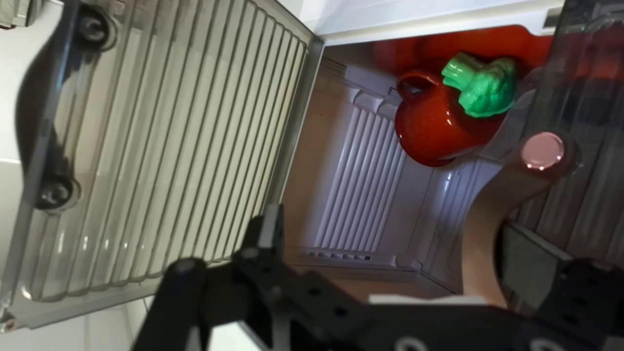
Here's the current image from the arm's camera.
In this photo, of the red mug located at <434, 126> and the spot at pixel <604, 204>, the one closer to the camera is the spot at pixel <604, 204>.
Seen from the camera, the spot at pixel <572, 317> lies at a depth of 8 centimeters.
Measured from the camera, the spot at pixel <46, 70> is 15 centimeters away.
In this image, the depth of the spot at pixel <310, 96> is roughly 33 centimeters.
